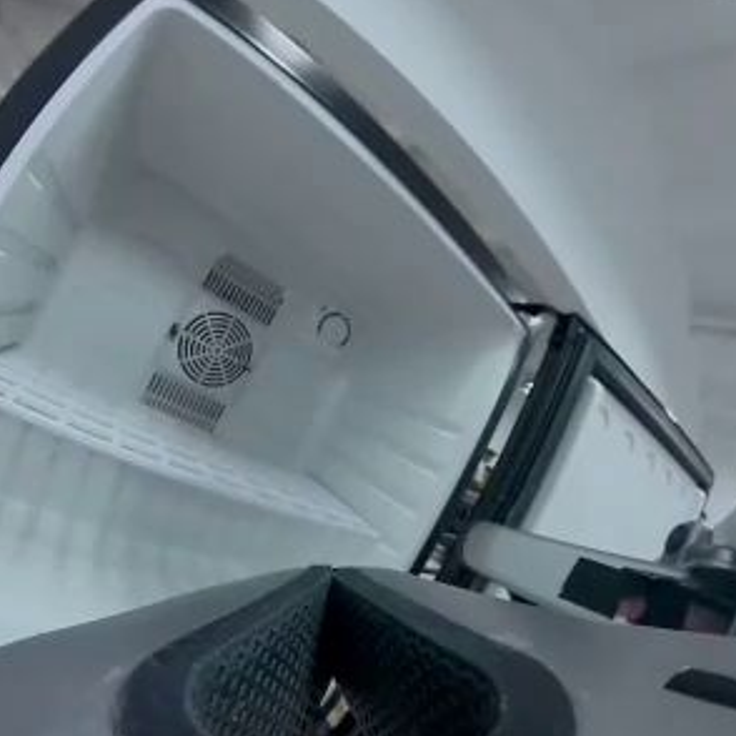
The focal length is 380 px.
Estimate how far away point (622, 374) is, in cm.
30.4
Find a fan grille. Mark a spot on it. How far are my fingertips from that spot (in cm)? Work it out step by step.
Where the fingertips would meet: at (347, 557), depth ~ 11.0 cm
Fan grille: at (216, 344), depth ~ 39.2 cm
Ahead = object depth - fingertip depth = 39.2 - 11.0 = 28.2 cm
Right of the fingertips ~ -11.9 cm
Down from the fingertips ~ -9.6 cm
Distance = sqrt(ahead**2 + right**2 + down**2) = sqrt(28.2**2 + (-11.9)**2 + (-9.6)**2) = 32.1 cm
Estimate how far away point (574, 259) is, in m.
1.612
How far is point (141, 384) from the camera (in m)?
0.369
